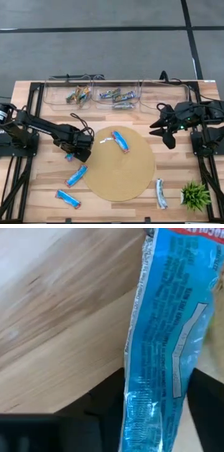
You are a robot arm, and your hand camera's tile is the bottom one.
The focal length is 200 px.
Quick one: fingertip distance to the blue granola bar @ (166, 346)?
About 1.3in

